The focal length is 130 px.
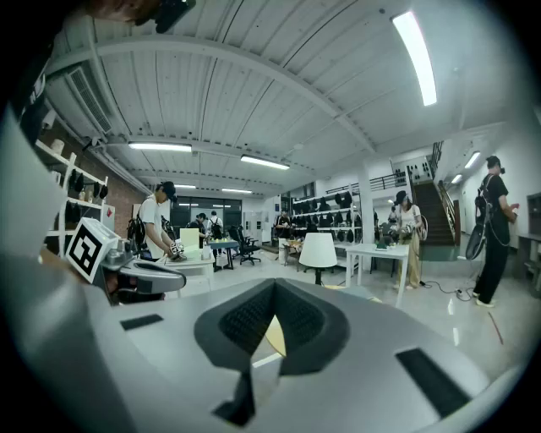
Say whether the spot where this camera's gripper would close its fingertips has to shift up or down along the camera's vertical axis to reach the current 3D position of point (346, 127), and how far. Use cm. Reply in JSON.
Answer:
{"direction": "up", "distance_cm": 158.5}

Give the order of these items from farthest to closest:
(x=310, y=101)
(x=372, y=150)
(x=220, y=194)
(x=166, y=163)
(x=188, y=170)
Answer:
(x=220, y=194) → (x=188, y=170) → (x=166, y=163) → (x=372, y=150) → (x=310, y=101)

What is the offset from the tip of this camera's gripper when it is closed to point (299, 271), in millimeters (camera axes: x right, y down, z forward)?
(571, 1316, 2776)

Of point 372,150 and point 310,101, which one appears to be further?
point 372,150

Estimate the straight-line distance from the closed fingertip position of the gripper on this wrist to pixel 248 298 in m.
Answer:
0.036

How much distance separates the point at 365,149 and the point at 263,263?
422.0cm

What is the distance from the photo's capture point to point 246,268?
3.196 metres

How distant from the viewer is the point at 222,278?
8.046ft

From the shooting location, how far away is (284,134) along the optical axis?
237.1 centimetres

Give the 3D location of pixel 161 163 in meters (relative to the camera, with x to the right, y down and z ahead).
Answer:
(-3.278, -1.475, 2.776)

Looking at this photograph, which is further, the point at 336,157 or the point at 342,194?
the point at 336,157

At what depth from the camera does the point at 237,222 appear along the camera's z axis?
16.273 feet

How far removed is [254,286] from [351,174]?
453.6 cm

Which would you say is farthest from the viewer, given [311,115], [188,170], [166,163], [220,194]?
[220,194]

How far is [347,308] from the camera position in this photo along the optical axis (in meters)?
0.052

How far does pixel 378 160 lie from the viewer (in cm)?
251.8

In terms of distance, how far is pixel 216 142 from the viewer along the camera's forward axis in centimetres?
244.1

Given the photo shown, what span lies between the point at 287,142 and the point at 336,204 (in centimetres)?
190.3

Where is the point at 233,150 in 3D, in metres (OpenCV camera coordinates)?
(-0.990, -1.516, 2.701)

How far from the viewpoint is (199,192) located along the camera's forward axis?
442.3cm

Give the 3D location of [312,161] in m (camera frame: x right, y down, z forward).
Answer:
(1.075, -1.579, 3.549)

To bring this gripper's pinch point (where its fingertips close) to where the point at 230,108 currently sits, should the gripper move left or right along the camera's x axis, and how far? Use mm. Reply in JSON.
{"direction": "left", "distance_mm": 726}

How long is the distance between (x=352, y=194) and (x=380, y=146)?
4.805 ft

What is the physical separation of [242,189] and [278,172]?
1.634 meters

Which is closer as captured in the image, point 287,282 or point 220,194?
point 287,282

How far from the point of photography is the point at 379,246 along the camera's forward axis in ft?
4.512

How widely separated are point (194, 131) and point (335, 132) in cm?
279.4
